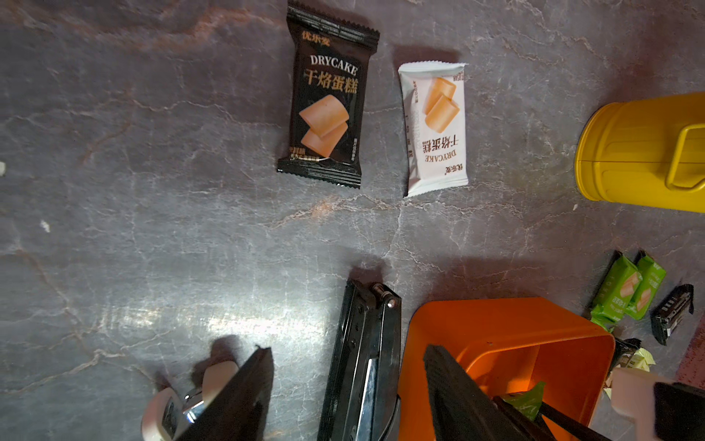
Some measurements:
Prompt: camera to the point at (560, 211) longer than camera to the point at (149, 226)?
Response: Yes.

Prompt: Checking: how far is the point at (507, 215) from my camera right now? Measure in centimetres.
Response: 23.1 centimetres.

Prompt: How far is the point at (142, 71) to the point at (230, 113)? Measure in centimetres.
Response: 4.2 centimetres.

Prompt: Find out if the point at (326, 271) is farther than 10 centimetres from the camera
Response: Yes.

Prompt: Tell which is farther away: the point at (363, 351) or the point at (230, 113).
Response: The point at (363, 351).

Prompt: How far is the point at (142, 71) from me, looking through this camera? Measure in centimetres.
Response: 12.5 centimetres.

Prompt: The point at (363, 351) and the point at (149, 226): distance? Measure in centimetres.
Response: 14.6 centimetres.

